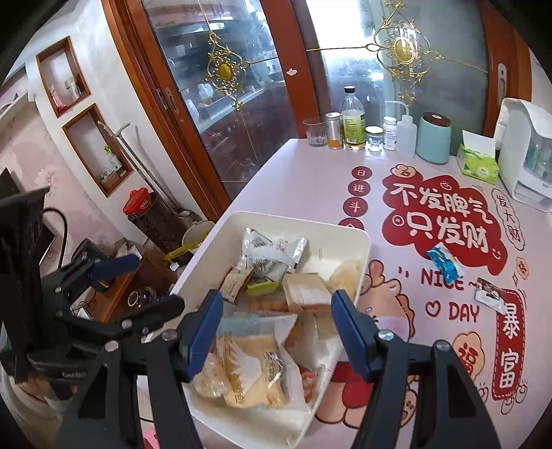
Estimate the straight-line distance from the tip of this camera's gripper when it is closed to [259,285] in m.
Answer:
0.18

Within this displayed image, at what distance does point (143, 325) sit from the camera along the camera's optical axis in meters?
0.10

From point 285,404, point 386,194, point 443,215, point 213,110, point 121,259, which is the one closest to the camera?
point 121,259

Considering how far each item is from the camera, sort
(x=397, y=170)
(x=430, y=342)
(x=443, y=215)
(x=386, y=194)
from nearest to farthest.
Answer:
1. (x=430, y=342)
2. (x=443, y=215)
3. (x=386, y=194)
4. (x=397, y=170)

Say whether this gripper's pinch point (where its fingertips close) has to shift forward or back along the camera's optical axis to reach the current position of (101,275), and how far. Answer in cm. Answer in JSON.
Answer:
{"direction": "forward", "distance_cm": 2.0}

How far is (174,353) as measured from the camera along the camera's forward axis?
0.226ft

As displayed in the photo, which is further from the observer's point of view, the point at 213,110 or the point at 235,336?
the point at 213,110

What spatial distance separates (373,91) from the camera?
0.49m

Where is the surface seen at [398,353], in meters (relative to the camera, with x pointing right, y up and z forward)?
(0.048, -0.045, 0.063)

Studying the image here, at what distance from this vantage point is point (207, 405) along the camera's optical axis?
211 millimetres

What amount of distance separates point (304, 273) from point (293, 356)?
5.65 inches

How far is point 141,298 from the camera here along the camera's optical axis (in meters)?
0.94

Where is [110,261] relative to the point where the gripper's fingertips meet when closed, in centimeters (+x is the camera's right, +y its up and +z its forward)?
(-16.6, 1.3, 3.1)

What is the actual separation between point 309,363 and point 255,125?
857 mm

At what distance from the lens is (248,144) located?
35.15 inches

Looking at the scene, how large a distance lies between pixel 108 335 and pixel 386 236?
0.42 meters

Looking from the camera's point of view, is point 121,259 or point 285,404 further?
point 285,404

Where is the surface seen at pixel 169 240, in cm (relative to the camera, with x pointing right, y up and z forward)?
(-71.7, -1.5, 128.7)

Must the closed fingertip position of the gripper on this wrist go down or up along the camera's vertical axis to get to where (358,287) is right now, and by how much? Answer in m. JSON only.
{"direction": "down", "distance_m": 0.021}

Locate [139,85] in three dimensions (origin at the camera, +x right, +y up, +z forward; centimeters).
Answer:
(-68.8, 76.2, 67.6)

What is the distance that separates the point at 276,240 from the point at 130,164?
1.35 meters

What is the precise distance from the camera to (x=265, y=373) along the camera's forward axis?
0.21 meters

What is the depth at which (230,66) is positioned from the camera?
59.6 cm

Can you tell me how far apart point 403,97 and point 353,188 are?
37.3 centimetres

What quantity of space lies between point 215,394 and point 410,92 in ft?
2.70

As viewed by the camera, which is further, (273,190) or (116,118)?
(116,118)

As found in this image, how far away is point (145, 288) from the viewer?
40.08 inches
